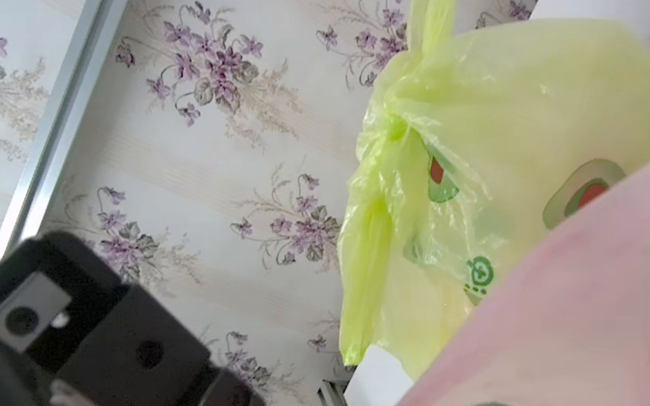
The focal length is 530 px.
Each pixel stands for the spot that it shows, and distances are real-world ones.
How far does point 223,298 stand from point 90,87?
0.262 m

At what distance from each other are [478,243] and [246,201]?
0.404 meters

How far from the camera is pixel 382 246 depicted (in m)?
0.340

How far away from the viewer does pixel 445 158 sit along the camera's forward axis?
301 mm

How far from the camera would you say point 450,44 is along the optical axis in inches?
13.07

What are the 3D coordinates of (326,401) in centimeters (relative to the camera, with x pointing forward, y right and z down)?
(70.2, 0.5, 25.0)

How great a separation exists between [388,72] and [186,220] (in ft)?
1.174

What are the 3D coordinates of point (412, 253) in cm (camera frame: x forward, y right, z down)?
(33.5, 5.8, 3.1)

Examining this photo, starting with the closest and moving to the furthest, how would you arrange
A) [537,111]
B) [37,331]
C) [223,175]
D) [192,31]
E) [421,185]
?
[37,331] → [537,111] → [421,185] → [192,31] → [223,175]

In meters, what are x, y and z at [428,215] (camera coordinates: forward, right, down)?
(0.321, 0.065, 0.008)

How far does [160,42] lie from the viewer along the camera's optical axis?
597 mm

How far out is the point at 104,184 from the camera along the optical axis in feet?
2.025

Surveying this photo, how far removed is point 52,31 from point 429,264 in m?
0.442

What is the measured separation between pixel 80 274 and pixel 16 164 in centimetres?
52.6

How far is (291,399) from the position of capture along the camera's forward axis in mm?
741

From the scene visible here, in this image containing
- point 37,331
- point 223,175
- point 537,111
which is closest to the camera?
point 37,331

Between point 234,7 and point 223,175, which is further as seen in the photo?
point 223,175

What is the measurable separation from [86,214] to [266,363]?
272mm

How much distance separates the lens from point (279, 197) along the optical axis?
0.668 meters

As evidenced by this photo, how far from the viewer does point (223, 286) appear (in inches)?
26.67

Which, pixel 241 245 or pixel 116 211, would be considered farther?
pixel 241 245

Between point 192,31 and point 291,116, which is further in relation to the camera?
point 291,116

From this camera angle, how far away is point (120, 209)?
24.68 inches
